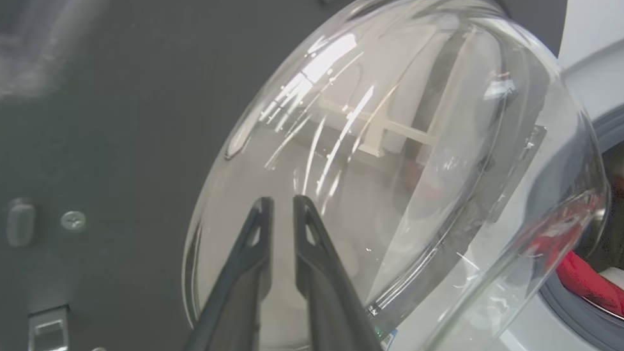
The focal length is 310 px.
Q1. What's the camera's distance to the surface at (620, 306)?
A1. Approximately 44.7 cm.

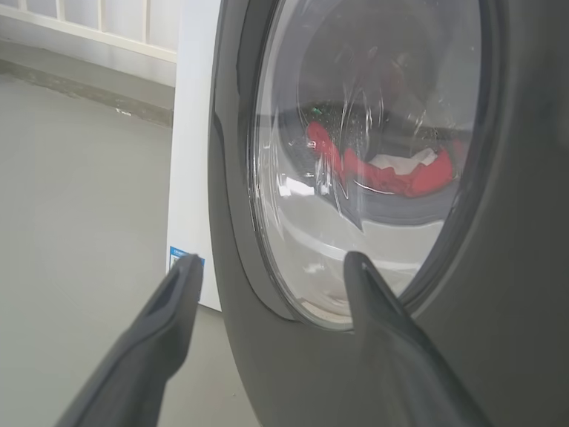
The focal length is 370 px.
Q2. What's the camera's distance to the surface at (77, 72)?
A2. Approximately 124.2 cm.

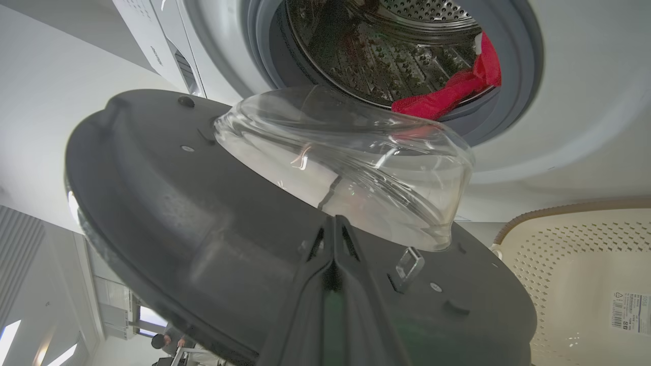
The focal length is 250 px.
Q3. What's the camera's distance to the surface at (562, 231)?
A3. Approximately 39.7 cm.

